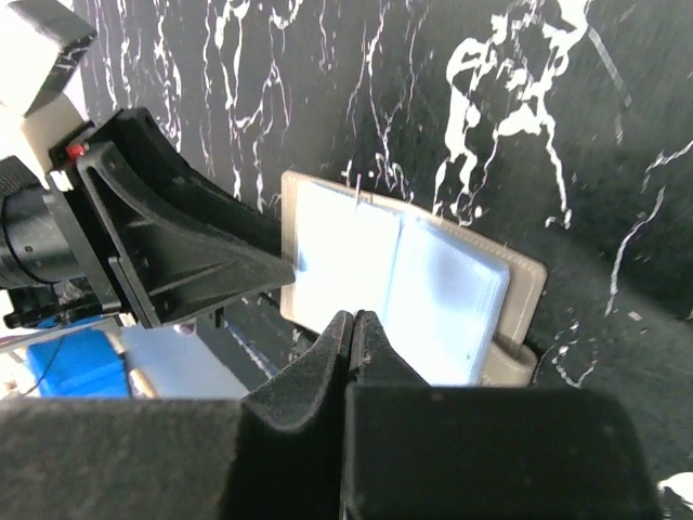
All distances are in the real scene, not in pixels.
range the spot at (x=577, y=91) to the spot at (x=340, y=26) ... 5 inches
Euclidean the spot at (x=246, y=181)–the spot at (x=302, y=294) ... 5 inches
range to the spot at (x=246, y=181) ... 15 inches
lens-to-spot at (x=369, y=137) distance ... 10 inches
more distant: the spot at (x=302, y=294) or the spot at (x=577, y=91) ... the spot at (x=302, y=294)
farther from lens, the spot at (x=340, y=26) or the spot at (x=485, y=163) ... the spot at (x=340, y=26)
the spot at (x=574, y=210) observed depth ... 7 inches
